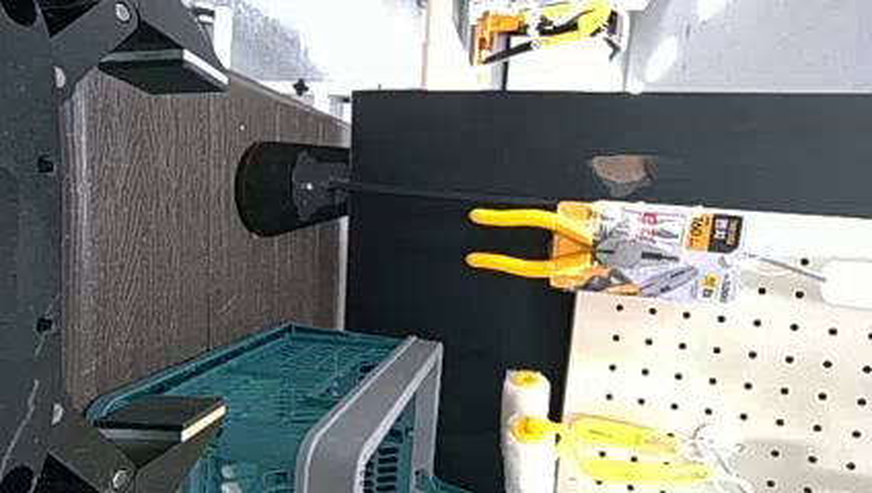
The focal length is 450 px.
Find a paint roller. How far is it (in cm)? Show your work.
Position in the image: (529, 452)
Opposite edges: (500, 431), (556, 431)
Span in pixels = 556 - 500 = 56 px
Actual span ≈ 4.5 cm
Depth = focal length * actual span / span in pixels = 450 * 4.5 / 56 = 36.2 cm
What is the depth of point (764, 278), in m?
0.388
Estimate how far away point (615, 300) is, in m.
0.416
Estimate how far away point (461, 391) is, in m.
0.518
